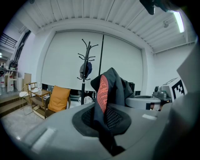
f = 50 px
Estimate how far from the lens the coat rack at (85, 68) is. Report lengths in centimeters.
72.2 cm.

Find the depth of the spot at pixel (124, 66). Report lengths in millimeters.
1310 mm.

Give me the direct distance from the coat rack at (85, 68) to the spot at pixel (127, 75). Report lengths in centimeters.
125.9 cm.

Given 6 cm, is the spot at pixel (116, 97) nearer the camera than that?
No.

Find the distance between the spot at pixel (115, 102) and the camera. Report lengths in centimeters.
10.4 cm.

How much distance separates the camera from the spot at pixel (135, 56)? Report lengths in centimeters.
143.7 cm.

